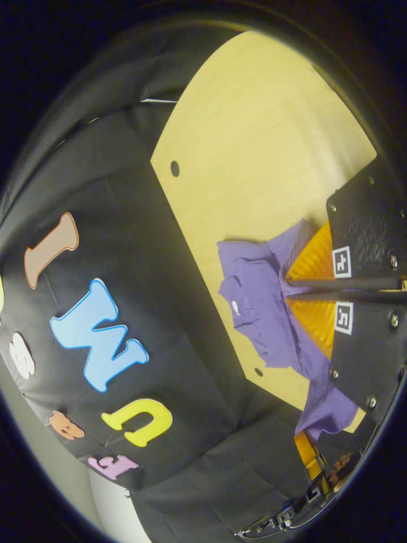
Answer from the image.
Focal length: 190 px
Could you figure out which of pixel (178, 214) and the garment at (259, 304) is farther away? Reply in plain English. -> Of pixel (178, 214) and the garment at (259, 304), the camera is farther from pixel (178, 214).
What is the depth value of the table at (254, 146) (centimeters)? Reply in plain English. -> The distance from the camera to the table at (254, 146) is 25.7 cm.
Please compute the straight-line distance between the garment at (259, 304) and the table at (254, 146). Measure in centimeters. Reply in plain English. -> The distance from the garment at (259, 304) to the table at (254, 146) is 34.9 cm.
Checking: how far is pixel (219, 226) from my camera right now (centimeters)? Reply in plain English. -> By my estimate, pixel (219, 226) is 45.8 cm from the camera.
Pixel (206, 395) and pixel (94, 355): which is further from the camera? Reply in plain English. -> Checking pixel (206, 395) against pixel (94, 355), the farther from the camera turns out to be pixel (206, 395).
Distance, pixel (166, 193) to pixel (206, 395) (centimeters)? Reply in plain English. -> A straight line from pixel (166, 193) to pixel (206, 395) would be 86.5 cm long.
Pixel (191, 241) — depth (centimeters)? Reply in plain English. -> Pixel (191, 241) has a depth from the camera of 63.5 cm.
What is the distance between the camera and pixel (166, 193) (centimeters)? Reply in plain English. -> In camera coordinates, pixel (166, 193) has a depth of 61.9 cm.
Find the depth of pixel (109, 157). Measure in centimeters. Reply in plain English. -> Pixel (109, 157) appears at a camera distance of 47.1 cm.
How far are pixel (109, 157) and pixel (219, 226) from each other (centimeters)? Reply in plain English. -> The Euclidean distance from pixel (109, 157) to pixel (219, 226) measures 52.0 cm.
